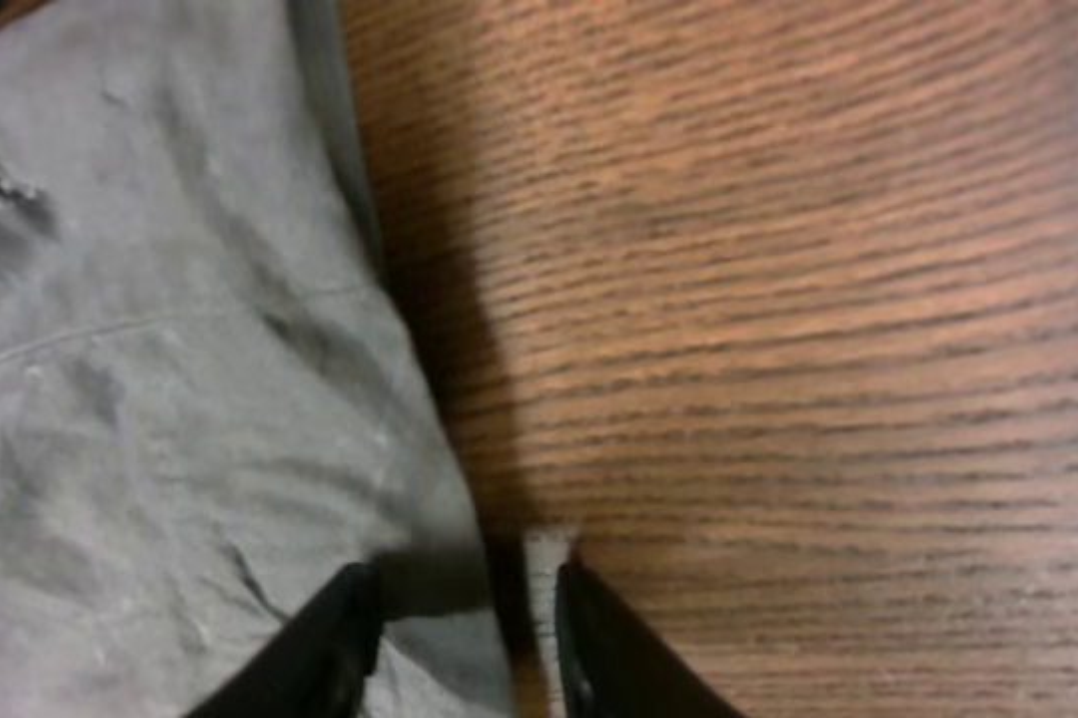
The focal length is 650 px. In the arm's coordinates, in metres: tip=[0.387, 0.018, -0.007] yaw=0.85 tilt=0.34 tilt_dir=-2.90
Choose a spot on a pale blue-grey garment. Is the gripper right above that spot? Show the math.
Pale blue-grey garment: at (140, 439)
Where the gripper would land: (467, 595)
Error right in the image ≈ -0.053 m
Error up in the image ≈ 0.018 m
Image right, in the arm's axes = (cos(yaw), sin(yaw)) = (cos(0.85), sin(0.85)) = (0.660, 0.751)
Image up, in the arm's axes = (-sin(yaw), cos(yaw)) = (-0.751, 0.660)
Move = error right * image right + error up * image up = -0.053 * (0.660, 0.751) + 0.018 * (-0.751, 0.660) = (-0.048, -0.028) m
Goal = tip + move = (0.387, 0.018) + (-0.048, -0.028) = (0.339, -0.010) m
Distance to move = sqrt((-0.048)^2 + (-0.028)^2) = 0.056 m
Lined up (within 0.02 m)? 0.056 >= 0.02, so no
